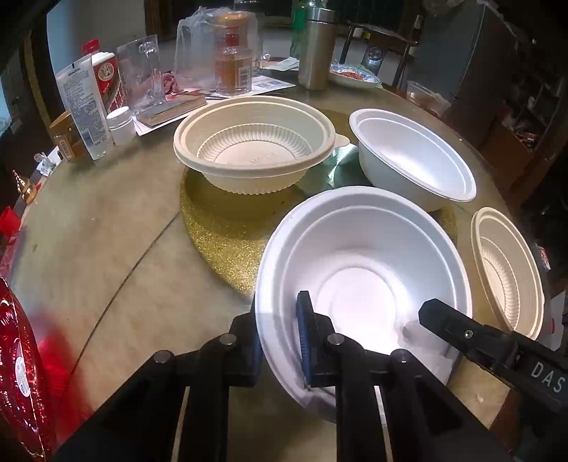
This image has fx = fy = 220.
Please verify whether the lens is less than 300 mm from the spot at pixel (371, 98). no
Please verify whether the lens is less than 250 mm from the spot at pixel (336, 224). yes
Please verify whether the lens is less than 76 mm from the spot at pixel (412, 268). no
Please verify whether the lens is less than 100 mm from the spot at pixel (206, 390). yes
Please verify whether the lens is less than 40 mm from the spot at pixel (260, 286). no
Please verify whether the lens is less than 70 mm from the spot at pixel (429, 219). no
